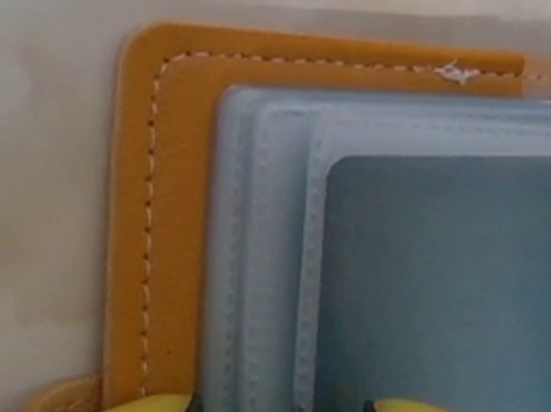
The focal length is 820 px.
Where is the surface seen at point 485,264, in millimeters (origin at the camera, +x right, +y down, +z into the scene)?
(26, 7, 101)

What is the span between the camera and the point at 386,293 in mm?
97

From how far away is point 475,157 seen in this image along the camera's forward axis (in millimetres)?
98

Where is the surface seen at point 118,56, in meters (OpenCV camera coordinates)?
(-0.017, -0.016, 0.088)

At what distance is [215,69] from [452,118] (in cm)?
3.0

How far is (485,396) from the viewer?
10.5cm

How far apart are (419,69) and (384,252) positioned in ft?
0.08

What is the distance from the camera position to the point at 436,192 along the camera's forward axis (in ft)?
0.32

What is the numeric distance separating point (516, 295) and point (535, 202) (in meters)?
0.01

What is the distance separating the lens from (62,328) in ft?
0.30

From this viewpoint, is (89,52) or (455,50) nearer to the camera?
(89,52)

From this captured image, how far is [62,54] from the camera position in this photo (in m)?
0.08

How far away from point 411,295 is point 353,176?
0.02m

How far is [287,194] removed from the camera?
0.302 ft

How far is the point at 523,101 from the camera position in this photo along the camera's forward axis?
0.366ft

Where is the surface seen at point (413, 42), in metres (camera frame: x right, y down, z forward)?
(0.019, -0.022, 0.110)

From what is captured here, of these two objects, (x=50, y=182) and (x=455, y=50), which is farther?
(x=455, y=50)

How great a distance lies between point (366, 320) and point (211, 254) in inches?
0.79

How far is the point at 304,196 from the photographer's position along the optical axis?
92mm
